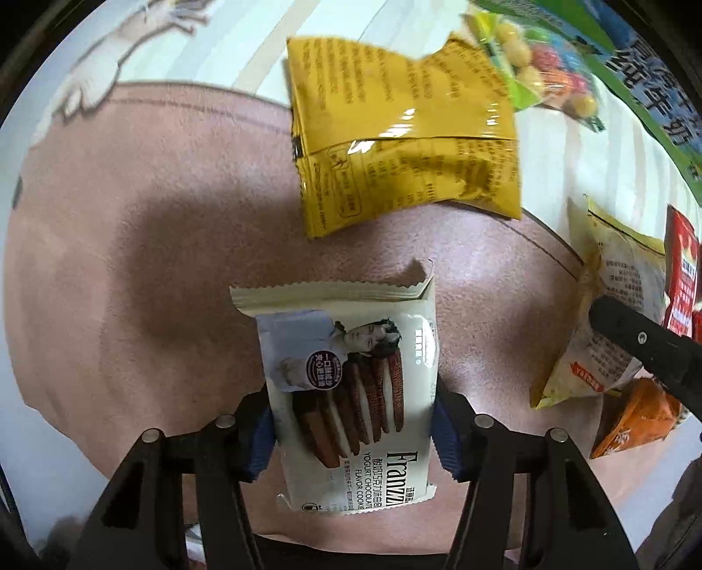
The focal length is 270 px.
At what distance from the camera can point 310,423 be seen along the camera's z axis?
0.090 m

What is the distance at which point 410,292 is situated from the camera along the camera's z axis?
0.091 m

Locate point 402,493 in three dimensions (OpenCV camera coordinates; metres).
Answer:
(0.020, 0.087, 0.095)

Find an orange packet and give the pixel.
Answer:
(635, 416)

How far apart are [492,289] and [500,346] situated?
29 mm

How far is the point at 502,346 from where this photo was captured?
115 mm

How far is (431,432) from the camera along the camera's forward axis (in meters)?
0.095

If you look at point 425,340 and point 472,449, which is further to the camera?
point 425,340

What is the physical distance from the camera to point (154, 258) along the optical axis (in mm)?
98

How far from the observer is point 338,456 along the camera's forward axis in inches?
3.60

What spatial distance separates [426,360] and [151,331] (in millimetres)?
126

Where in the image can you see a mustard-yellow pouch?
[404, 140]

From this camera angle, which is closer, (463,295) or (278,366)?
(278,366)

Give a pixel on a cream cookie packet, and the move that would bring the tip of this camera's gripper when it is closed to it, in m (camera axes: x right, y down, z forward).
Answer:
(351,394), offset (-0.002, 0.000, -0.041)

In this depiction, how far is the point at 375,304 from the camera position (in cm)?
9.0

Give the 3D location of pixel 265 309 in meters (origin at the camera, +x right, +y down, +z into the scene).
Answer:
(-0.031, 0.004, 0.087)

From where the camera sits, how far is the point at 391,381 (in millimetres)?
91

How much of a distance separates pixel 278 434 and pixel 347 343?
45mm

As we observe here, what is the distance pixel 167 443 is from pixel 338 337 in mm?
73
